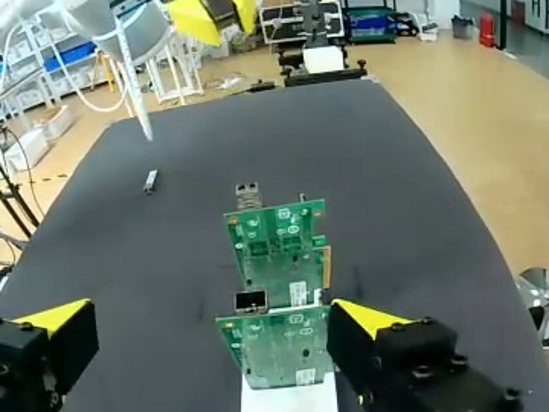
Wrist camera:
Of the two, the point at 298,139 and the point at 81,125, which one is farther back? Reply in plain English. -> The point at 81,125 is more distant.
Figure out whether the point at 165,128 or the point at 366,173 is nearer the camera. Reply in plain English. -> The point at 366,173 sits closer.
What margin of depth does the point at 441,41 have over the point at 334,23? Reply in plain English. -> Roughly 0.458m.
Give the depth of the point at 436,208 relative to the camera. Reply in plain English. -> Roughly 0.379m.
How far is the point at 165,128 to the point at 441,41? Reply in plain English. -> Around 3.982m.
